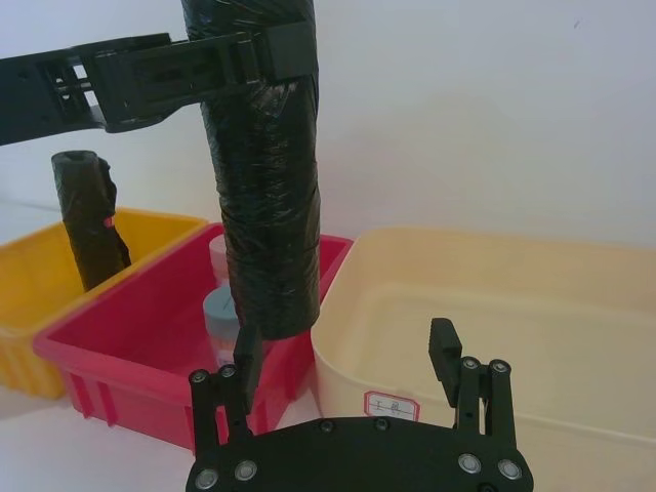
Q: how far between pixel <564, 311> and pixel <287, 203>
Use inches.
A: 15.2 inches.
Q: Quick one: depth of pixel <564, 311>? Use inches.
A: 17.0 inches.
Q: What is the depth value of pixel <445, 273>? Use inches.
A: 17.9 inches.
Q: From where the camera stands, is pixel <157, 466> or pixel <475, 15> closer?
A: Pixel <157, 466>.
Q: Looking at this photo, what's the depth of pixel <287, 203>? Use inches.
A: 6.8 inches.
